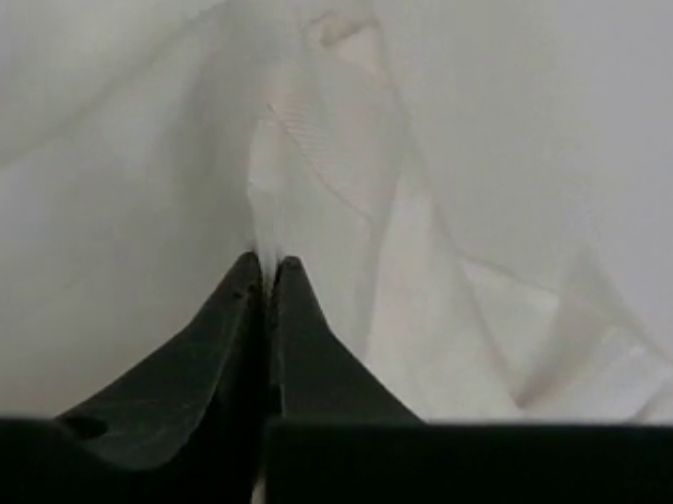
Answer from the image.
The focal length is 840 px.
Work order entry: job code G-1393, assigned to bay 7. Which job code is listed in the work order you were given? Job code G-1393.
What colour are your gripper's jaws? The gripper's jaws are black.
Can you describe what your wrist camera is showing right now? Two dark, pointed gripper jaws are closed together on a fold of crumpled white fabric, with a plain pale surface at the upper right.
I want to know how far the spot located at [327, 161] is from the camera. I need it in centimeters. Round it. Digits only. 27
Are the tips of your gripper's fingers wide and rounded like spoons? No, they taper to narrow tips.
